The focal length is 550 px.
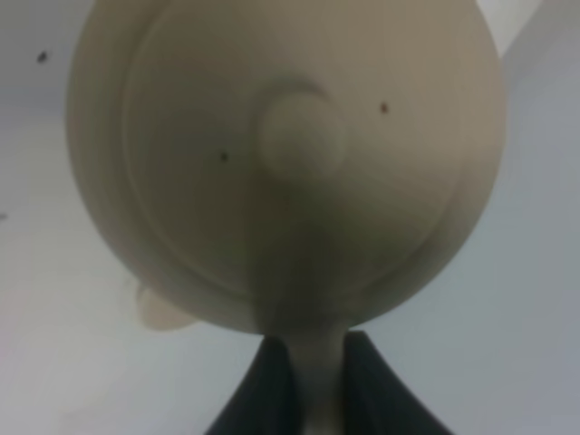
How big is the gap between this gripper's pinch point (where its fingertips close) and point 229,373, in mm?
464

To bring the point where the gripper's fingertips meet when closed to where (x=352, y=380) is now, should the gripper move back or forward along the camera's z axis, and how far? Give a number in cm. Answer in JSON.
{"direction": "back", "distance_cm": 2.4}

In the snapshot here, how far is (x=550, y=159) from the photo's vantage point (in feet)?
1.511

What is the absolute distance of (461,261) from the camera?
0.530m

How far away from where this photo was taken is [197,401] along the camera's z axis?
558 millimetres

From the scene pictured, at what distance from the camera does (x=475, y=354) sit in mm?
545

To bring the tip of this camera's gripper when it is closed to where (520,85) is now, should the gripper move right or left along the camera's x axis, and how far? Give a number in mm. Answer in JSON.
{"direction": "right", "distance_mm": 188}

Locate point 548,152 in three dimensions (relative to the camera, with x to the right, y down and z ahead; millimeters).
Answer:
(212, -54, 460)

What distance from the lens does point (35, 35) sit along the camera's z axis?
0.177 meters

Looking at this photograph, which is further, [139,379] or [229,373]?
[229,373]

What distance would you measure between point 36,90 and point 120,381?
27.0 cm

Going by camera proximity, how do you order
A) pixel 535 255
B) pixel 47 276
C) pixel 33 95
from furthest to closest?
pixel 535 255 > pixel 47 276 > pixel 33 95

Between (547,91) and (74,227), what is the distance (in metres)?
0.380

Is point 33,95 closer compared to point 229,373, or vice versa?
point 33,95

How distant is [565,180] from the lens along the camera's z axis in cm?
45.6

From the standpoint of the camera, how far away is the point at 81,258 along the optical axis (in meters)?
0.272

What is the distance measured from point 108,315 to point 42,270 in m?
0.077

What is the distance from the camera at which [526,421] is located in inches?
20.99

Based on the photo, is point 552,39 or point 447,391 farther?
point 447,391

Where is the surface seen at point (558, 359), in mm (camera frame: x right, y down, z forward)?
(238, 126, 499)

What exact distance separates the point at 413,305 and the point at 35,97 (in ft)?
1.498

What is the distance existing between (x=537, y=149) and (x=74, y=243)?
0.376 m

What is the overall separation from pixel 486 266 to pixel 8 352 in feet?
1.312

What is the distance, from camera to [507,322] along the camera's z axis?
0.518 m

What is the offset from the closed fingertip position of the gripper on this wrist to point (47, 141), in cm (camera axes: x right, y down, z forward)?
(-9.4, -5.9, 8.9)

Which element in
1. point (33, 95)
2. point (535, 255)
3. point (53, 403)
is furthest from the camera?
point (535, 255)

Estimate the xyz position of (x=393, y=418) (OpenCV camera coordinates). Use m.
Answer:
(0.015, 0.030, 0.082)
